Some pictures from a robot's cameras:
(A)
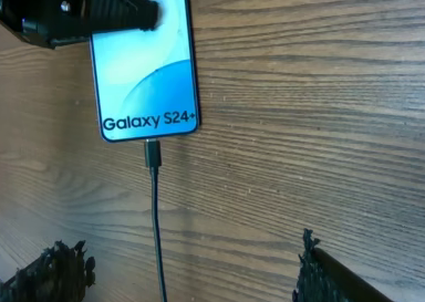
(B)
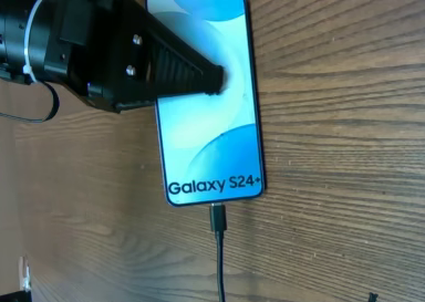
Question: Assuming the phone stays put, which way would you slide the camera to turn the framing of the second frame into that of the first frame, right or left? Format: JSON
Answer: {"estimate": "right"}

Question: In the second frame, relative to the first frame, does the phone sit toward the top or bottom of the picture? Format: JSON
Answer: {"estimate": "bottom"}

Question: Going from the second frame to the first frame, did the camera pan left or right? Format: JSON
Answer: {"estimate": "right"}

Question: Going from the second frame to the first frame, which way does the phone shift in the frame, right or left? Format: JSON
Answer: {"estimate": "left"}

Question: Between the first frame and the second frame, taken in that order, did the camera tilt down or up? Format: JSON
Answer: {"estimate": "up"}

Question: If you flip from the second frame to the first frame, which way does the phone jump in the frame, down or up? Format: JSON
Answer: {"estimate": "up"}

